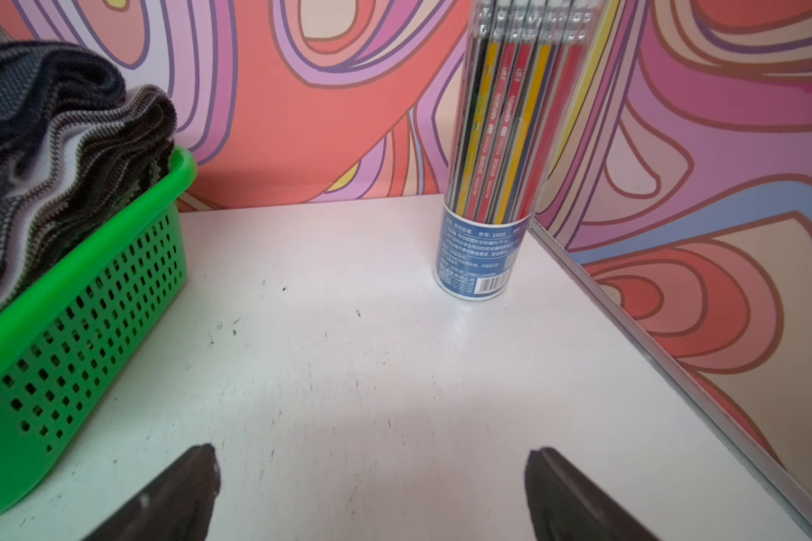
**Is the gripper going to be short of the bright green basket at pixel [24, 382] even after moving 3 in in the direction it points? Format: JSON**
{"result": false}

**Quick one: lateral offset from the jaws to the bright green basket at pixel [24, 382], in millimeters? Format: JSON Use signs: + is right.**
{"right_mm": -160}

